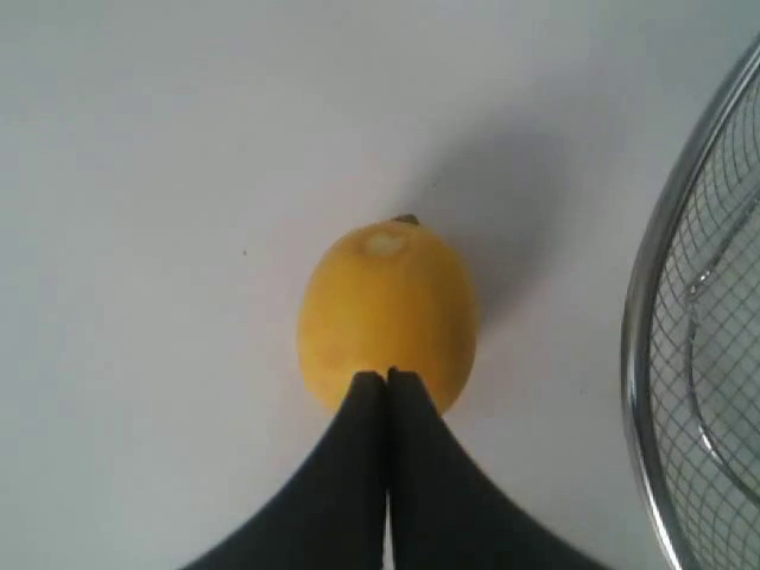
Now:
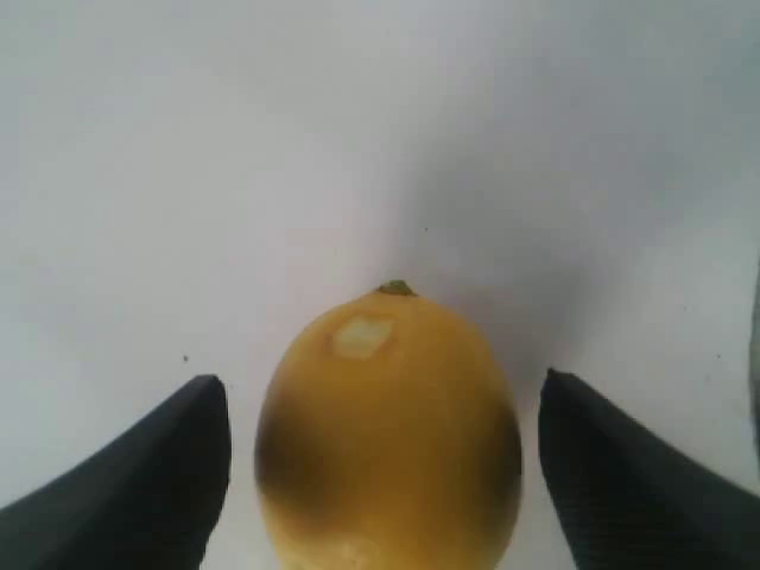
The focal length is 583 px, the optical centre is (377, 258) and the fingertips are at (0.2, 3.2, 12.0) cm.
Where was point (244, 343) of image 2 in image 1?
[279, 246]
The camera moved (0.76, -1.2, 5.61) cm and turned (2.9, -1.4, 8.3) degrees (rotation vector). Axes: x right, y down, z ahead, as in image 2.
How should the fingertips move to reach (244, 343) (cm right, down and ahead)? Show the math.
Same point in image 1: (279, 246)
Lens distortion: small
Without the rotation = (279, 246) rotated by (-2.9, 1.4, -8.3) degrees = (295, 289)
Parallax in y = 289 - 343 = -54 px
Pixels from centre = 289 - 258 = 31 px
Depth = (focal length * move down - pixels from centre * move ahead) / parallax = (583 * (-1.2) - 31 * 5.61) / (-54) = (-699.6 - 173.91) / (-54) = -873.51 / (-54) = 16.2 cm
Right of the camera = (x - centre x) * depth / focal length = (244 - 377) * 16.2 / 583 = -3.7 cm
Down from the camera = (y - centre y) * depth / focal length = (343 - 258) * 16.2 / 583 = 2.4 cm
From the fingertips = (right, down, depth) - fingertips = (-3.7, 2.4, 16.2) - (0.2, 3.2, 12.0) = (-3.9, -0.8, 4.2) cm
Between the fingers? no
